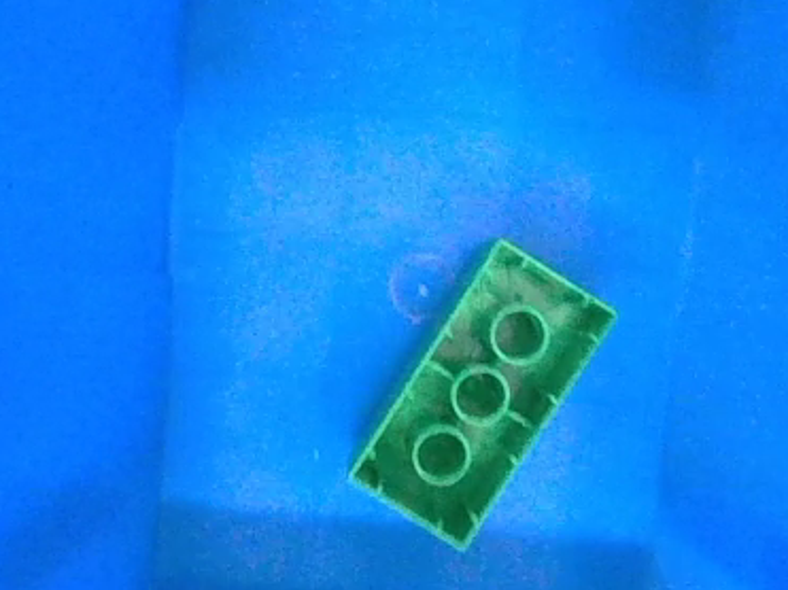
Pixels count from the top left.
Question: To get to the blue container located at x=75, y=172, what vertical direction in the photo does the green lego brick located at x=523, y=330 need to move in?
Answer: up

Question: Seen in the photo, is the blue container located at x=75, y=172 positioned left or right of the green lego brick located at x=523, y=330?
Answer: left

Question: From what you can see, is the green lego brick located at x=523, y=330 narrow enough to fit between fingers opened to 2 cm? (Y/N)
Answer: N.

